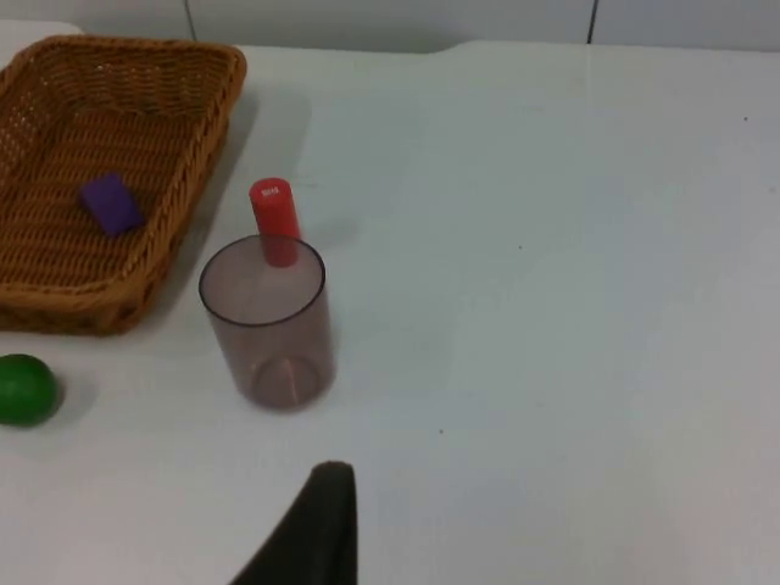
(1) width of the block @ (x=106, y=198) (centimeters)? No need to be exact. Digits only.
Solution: 3
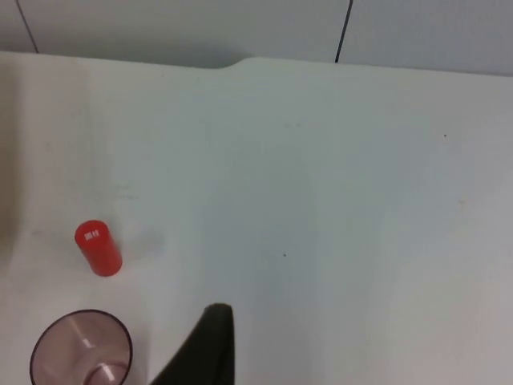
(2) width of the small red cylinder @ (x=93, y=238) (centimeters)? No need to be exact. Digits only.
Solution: 3
